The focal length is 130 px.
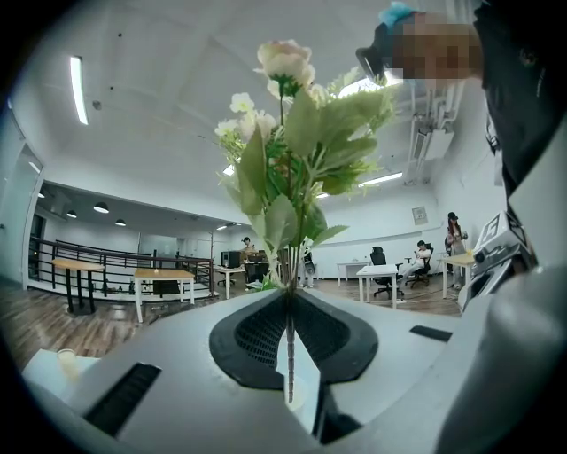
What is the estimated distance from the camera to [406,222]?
143.86 inches

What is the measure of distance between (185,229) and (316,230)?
16.249ft

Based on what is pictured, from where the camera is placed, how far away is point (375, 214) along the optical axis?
433.4 cm

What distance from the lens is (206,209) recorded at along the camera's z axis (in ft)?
11.064

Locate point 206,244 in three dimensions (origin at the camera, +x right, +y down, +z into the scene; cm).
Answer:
(-277.7, 72.3, 423.1)

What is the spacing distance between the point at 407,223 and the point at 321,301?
17.601 feet

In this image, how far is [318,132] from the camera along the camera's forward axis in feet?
0.257

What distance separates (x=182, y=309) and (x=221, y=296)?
1.085 metres

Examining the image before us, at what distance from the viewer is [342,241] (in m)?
4.921

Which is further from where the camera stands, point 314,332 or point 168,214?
point 168,214

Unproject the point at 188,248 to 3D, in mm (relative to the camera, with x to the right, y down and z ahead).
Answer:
(-3200, 820, 3750)

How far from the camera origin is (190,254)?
376.4 centimetres

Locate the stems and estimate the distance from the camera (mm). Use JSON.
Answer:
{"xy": [288, 285], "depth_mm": 100}

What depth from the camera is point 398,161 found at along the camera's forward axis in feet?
9.946

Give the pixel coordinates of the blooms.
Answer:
(285,62)

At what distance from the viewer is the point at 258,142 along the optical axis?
84 mm

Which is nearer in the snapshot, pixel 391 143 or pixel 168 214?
pixel 391 143

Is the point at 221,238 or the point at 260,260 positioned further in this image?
the point at 221,238
